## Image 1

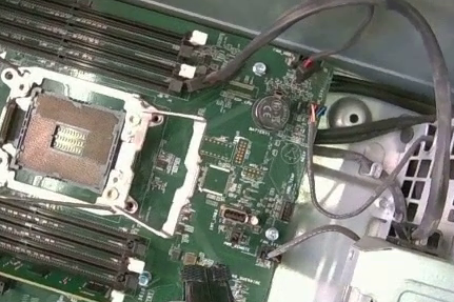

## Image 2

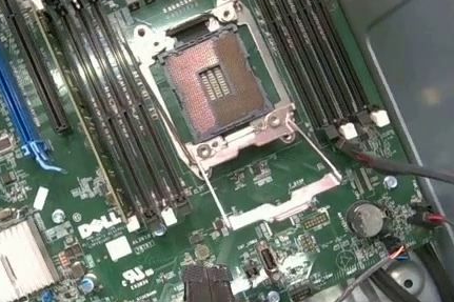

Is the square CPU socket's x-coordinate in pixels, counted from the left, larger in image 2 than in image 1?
yes
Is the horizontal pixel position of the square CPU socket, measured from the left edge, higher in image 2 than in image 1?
yes
